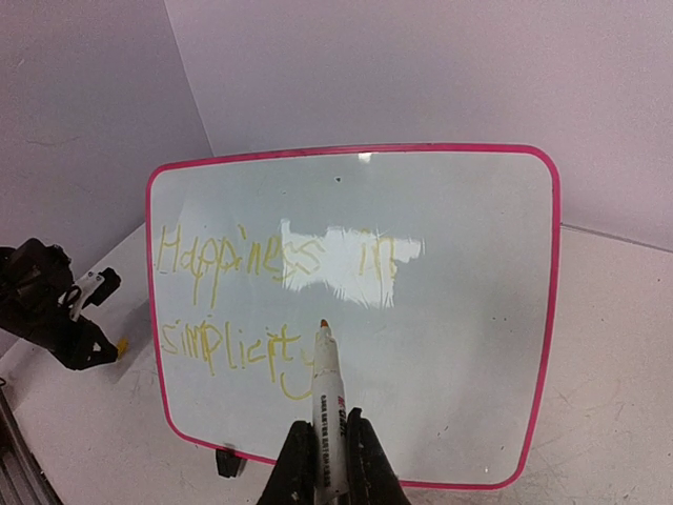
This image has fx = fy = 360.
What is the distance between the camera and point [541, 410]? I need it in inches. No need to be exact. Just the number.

12

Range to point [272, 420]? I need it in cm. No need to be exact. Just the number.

29

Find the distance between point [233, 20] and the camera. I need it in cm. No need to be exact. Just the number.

63

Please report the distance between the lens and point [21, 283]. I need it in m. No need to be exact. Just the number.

0.29

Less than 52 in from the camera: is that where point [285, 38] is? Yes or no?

Yes.

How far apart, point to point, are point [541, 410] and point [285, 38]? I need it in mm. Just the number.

716

